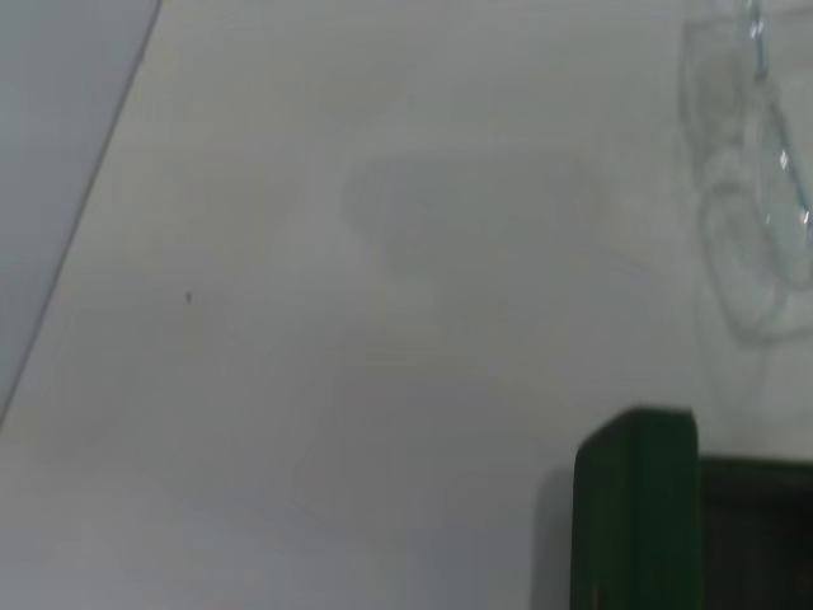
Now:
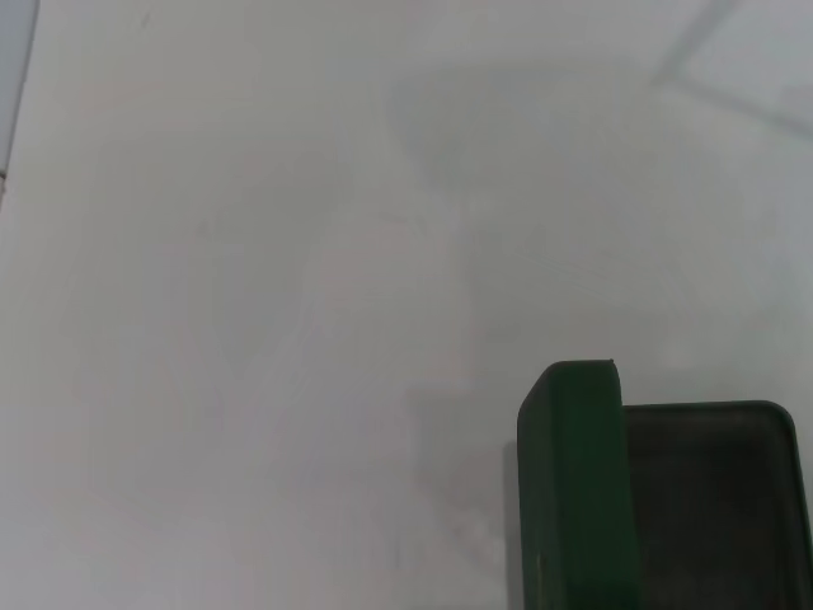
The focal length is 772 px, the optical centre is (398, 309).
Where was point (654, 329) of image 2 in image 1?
out of view
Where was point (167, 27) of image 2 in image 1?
out of view
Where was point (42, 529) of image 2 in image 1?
[234, 129]
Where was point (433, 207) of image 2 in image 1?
out of view
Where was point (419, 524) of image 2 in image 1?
[628, 123]
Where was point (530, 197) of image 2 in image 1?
out of view
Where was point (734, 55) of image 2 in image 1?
out of view
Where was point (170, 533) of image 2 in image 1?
[370, 132]
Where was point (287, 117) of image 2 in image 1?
out of view
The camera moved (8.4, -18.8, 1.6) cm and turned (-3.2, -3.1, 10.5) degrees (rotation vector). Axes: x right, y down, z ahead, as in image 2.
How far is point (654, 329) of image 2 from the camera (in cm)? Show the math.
Match in image 1: out of view, so can't triangulate
Estimated depth ≈ 27.3 cm
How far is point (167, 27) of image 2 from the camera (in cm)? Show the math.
Match in image 1: out of view, so can't triangulate
Estimated depth ≈ 39.3 cm
